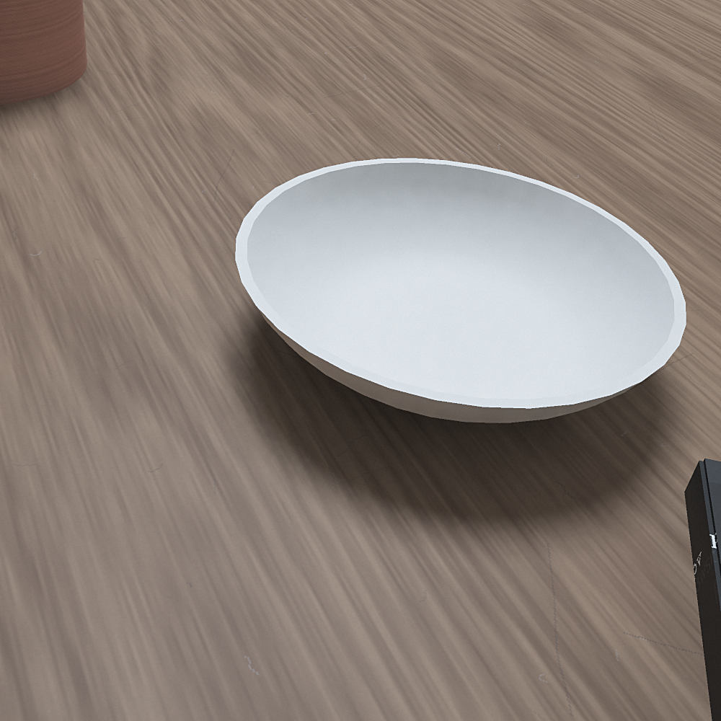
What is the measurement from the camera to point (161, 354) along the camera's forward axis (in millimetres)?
245

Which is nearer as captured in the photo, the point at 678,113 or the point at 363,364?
the point at 363,364

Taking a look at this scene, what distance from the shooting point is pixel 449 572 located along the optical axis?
0.648 ft

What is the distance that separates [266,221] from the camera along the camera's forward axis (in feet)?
0.848

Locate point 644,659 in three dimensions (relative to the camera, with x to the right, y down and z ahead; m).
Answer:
(0.057, 0.060, 0.186)

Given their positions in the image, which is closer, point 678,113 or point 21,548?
point 21,548

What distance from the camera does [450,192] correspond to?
294mm

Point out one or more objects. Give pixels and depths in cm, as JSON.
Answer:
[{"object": "bowl", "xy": [459, 289], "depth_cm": 27.8}]

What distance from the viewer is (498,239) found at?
0.291 metres

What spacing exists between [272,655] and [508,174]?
0.575 feet

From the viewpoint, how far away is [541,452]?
231mm

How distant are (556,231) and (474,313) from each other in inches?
1.64

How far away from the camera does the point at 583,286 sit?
274 millimetres

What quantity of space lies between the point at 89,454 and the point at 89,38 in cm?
26.8

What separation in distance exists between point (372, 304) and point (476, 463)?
2.51 inches

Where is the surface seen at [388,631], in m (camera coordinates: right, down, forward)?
(0.006, 0.054, 0.184)

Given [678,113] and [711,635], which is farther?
[678,113]

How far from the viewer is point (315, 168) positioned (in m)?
0.339
